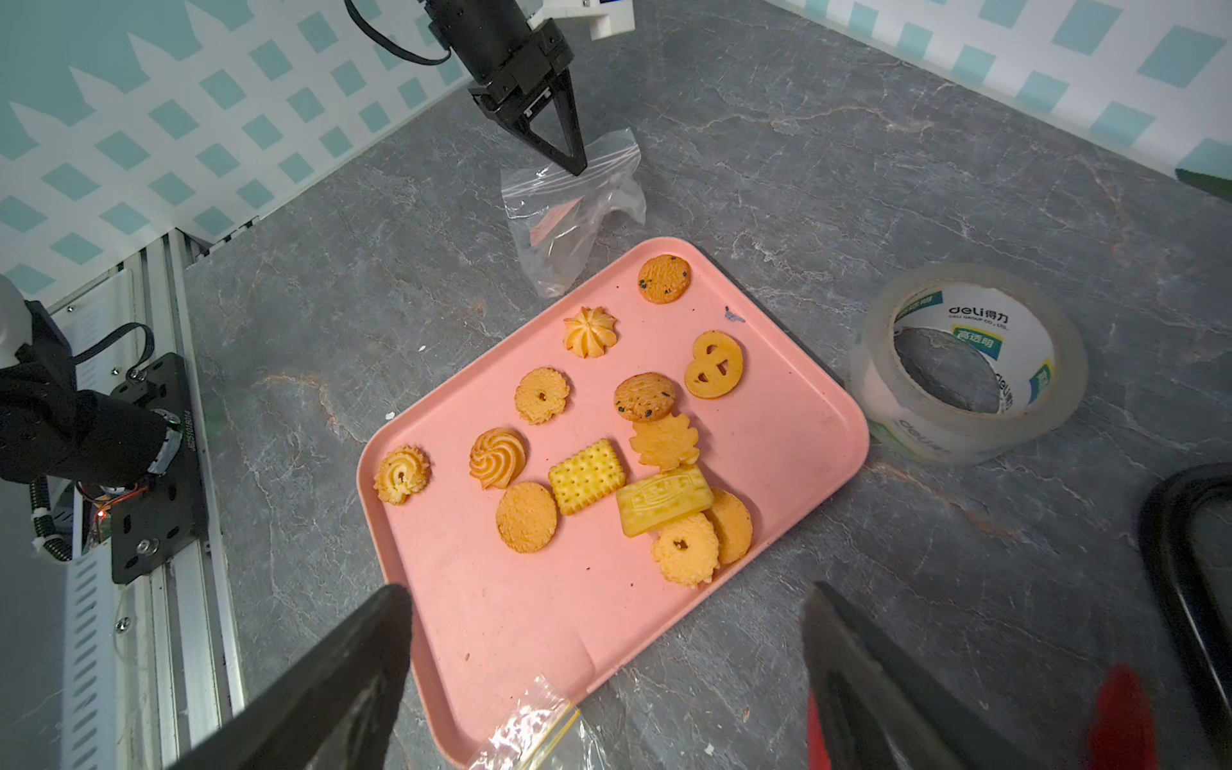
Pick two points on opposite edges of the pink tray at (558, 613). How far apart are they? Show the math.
Actual span ~ 22.3 cm
Opposite edges: (487, 352), (678, 619)
Apparent span = sqrt((678 - 487)**2 + (619 - 352)**2) = 328 px
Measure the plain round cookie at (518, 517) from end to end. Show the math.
Actual span ~ 4.2 cm
Opposite edges: (496, 517), (557, 517)
Apparent span = 557 - 496 = 61 px
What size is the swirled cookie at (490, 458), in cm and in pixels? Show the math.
Actual span ~ 3.9 cm
Opposite edges: (470, 458), (525, 458)
Apparent span = 525 - 470 = 55 px
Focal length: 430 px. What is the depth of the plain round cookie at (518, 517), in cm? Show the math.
Distance = focal length * actual span / apparent span = 430 * 4.2 / 61 = 29.6 cm
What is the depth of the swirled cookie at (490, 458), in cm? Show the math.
Distance = focal length * actual span / apparent span = 430 * 3.9 / 55 = 30.5 cm
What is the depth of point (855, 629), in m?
0.078
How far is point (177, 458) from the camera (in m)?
0.366
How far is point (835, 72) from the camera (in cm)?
41.3
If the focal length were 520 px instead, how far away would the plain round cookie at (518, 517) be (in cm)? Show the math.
Distance = focal length * actual span / apparent span = 520 * 4.2 / 61 = 35.8 cm
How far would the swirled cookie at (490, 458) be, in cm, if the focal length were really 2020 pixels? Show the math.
Distance = focal length * actual span / apparent span = 2020 * 3.9 / 55 = 143.2 cm
